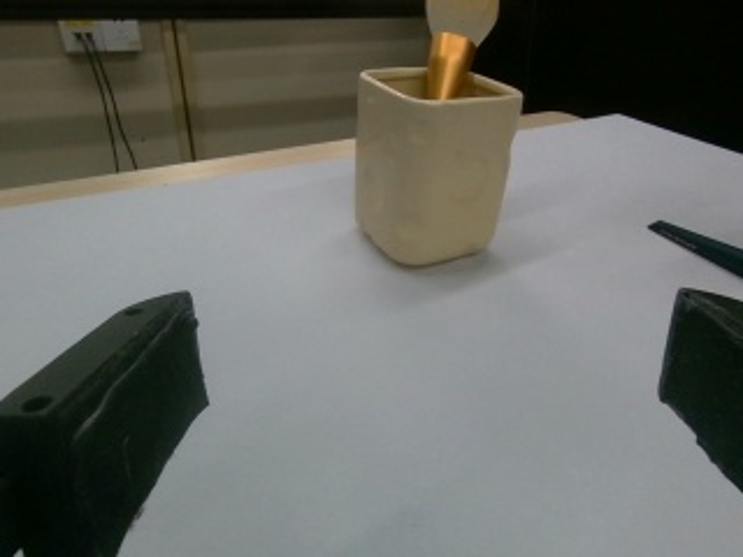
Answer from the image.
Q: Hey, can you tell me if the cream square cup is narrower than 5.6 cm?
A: no
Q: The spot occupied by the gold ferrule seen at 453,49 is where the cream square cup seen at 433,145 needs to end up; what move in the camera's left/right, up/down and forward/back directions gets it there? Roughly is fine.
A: 2 cm right, 7 cm up, 4 cm forward
